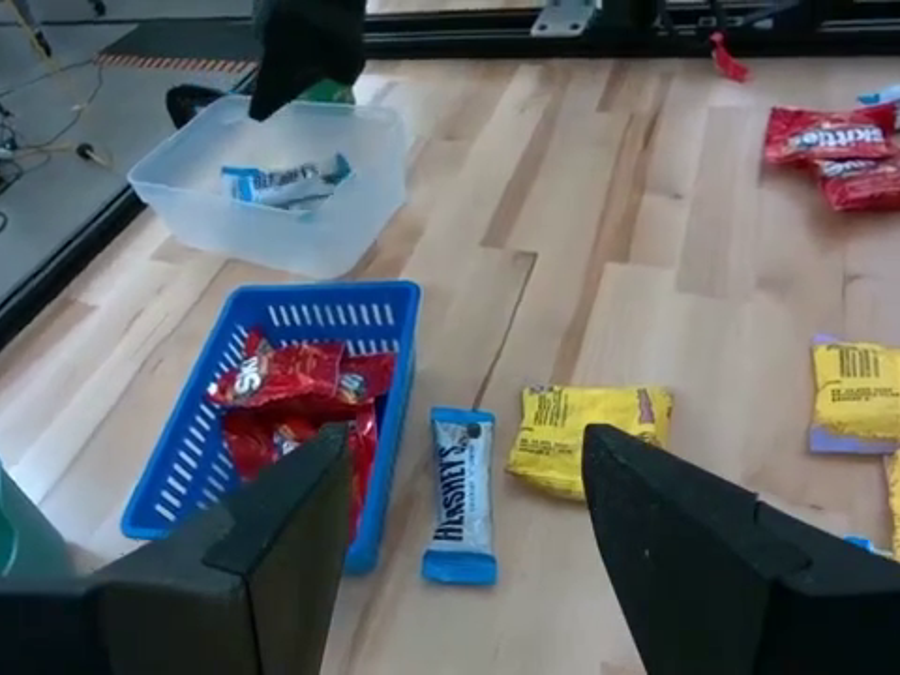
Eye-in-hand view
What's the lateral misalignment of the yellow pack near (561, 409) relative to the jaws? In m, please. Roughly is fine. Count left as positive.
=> -0.06
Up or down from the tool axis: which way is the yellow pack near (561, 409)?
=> down
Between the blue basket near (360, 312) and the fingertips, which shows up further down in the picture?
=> The fingertips.
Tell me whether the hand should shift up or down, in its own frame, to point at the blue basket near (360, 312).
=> down
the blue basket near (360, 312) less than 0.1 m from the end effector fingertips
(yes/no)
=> No.
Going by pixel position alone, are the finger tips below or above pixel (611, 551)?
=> Above.
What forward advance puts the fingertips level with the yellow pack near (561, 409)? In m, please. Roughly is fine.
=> 0.17
